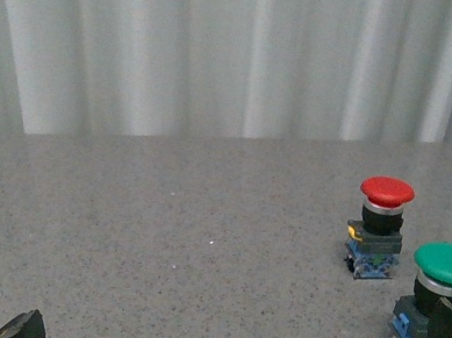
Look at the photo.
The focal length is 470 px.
The green-capped button at (450, 264) lies roughly 215 millimetres from the fingertips.
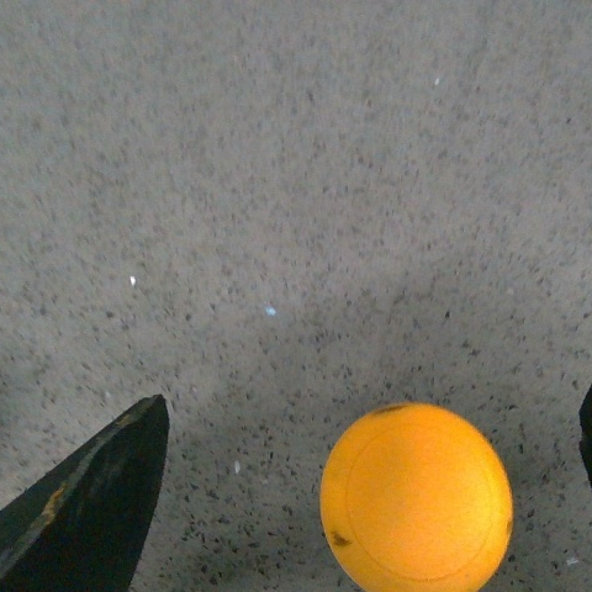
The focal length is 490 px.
The yellow cap lies roughly 22 millimetres from the fingertips.
